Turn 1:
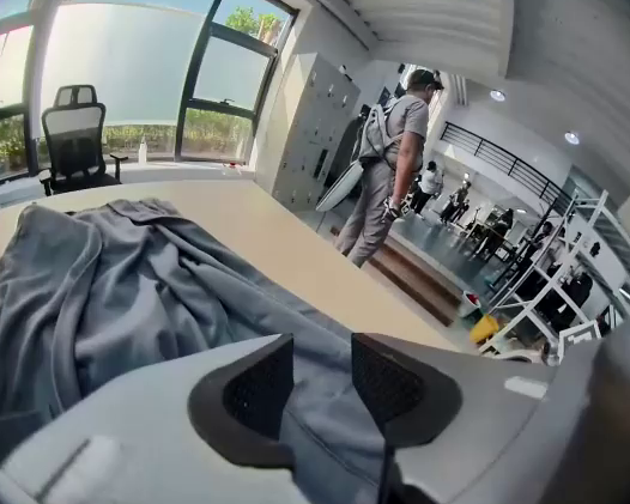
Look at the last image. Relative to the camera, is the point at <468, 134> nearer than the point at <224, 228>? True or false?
False.
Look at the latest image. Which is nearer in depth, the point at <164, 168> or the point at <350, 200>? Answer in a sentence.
The nearer to the camera, of the point at <164, 168> and the point at <350, 200>, is the point at <164, 168>.
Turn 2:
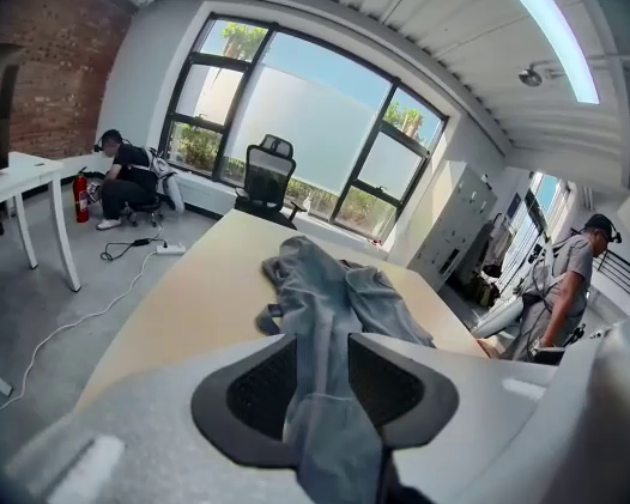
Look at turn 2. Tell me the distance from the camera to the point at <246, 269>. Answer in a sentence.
The camera sees the point at <246, 269> at a depth of 0.41 m.
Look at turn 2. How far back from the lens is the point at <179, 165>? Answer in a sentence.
The z-distance from the camera to the point at <179, 165> is 1.96 m.
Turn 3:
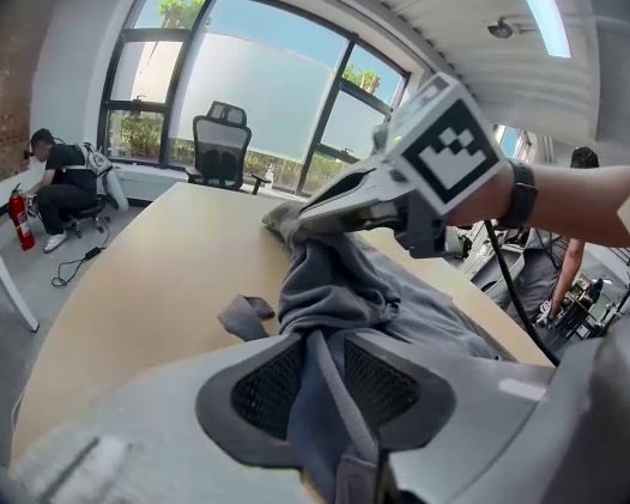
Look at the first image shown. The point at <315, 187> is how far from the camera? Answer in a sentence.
From the lens, the point at <315, 187> is about 2.40 m away.
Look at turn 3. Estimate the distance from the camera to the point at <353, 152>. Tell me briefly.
The point at <353, 152> is at a depth of 2.19 m.
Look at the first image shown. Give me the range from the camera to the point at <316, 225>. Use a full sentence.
The distance between the camera and the point at <316, 225> comes out to 2.34 m.
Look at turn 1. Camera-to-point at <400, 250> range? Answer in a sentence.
The estimated depth of the point at <400, 250> from the camera is 2.02 m.
